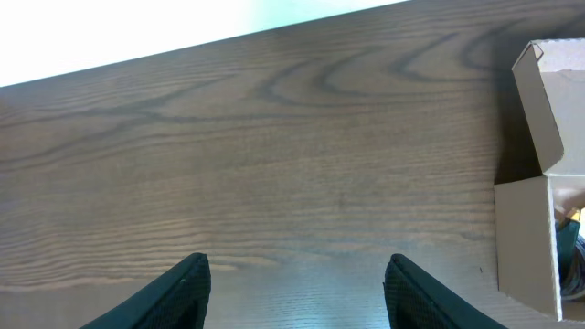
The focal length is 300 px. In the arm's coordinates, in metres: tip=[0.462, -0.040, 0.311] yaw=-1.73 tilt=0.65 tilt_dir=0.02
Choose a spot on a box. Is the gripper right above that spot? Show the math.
Box: pixel (535, 199)
Spot straight below the gripper: (323, 231)
Gap right in the picture ≈ 0.220 m
Gap up in the picture ≈ 0.037 m
Picture right, in the arm's axes = (cos(yaw), sin(yaw)) = (cos(-1.73), sin(-1.73)) = (-0.159, -0.987)
Picture up, in the arm's axes = (-sin(yaw), cos(yaw)) = (0.987, -0.159)
Move = gap right × picture right + gap up × picture up = 0.220 × (-0.159, -0.987) + 0.037 × (0.987, -0.159) = (0.002, -0.223) m
Goal = tip + move = (0.462, -0.040) + (0.002, -0.223) = (0.464, -0.263) m
Length of the move = √(0.002² + (-0.223)²) = 0.223 m
Lined up (within 0.02 m)? 0.223 ≥ 0.02, so no
